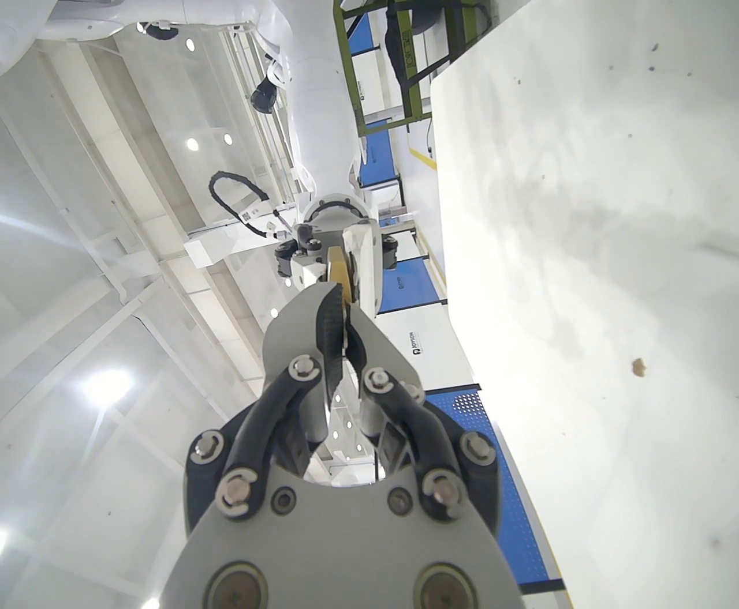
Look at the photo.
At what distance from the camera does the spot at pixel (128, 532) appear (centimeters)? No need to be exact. About 236 centimeters.
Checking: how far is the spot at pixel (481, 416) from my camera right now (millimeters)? About 2399 millimeters.
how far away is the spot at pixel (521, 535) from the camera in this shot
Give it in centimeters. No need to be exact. About 166 centimeters.
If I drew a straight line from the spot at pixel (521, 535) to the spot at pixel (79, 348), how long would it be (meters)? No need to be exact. About 3.72 meters.
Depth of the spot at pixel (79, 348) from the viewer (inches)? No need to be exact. About 91 inches.
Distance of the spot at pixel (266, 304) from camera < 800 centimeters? Yes.
